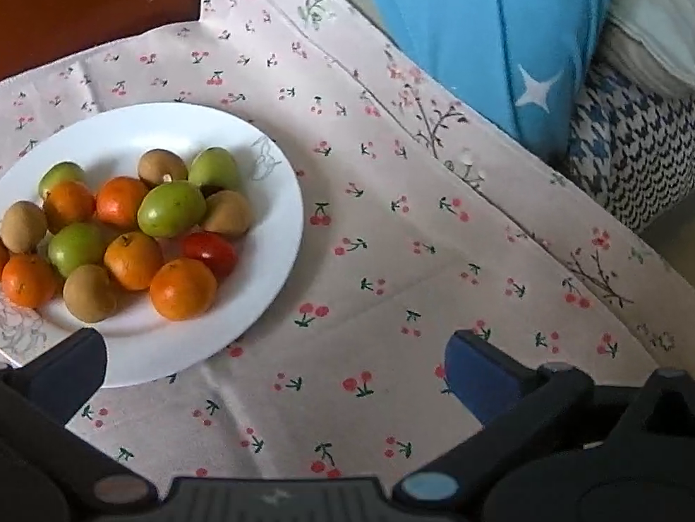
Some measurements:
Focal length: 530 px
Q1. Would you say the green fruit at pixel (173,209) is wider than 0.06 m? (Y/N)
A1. N

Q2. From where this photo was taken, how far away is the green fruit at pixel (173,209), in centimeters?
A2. 26.4 cm

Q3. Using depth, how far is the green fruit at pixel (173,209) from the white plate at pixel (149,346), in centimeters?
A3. 7.0 cm

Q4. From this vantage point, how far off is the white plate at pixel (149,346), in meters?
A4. 0.244 m

